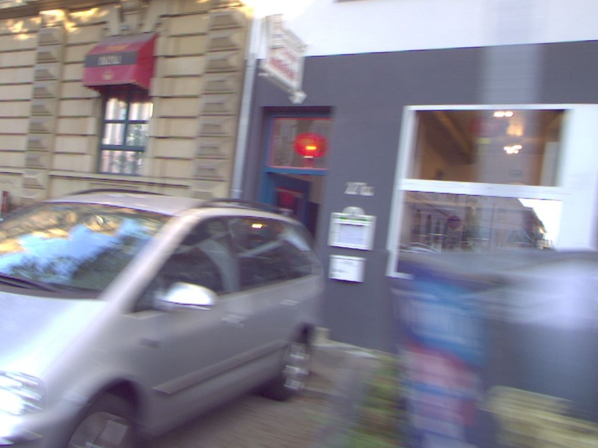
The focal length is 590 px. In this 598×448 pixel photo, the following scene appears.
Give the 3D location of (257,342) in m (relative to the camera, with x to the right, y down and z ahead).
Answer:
(-0.31, 0.86, 4.43)

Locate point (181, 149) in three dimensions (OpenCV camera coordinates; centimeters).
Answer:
(-189, -115, 939)

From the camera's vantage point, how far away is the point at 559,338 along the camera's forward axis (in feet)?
5.10

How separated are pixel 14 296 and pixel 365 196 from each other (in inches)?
232

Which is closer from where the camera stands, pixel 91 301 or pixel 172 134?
pixel 91 301

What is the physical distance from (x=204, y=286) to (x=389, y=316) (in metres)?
4.37

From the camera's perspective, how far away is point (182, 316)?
3.50 m

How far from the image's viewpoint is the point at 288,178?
9.56 meters

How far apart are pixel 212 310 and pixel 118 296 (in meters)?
0.70

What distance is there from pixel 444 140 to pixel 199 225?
913cm

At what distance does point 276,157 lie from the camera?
33.9ft

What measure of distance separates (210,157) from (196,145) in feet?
1.22

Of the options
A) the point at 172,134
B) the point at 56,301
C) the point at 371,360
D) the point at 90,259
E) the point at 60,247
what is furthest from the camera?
the point at 172,134

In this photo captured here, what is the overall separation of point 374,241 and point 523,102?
6.39 metres

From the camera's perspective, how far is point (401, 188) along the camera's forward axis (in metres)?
8.11

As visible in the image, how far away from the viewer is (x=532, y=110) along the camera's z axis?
1.94m

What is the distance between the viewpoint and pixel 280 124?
34.0 feet

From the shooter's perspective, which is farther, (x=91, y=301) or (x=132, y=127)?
(x=132, y=127)

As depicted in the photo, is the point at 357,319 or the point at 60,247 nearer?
the point at 60,247

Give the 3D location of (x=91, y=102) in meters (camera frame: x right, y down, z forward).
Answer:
(-3.71, -2.11, 10.27)

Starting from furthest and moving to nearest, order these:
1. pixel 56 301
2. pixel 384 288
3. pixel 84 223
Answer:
pixel 384 288, pixel 84 223, pixel 56 301

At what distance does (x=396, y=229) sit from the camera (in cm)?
809

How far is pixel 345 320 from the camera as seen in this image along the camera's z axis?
8230mm
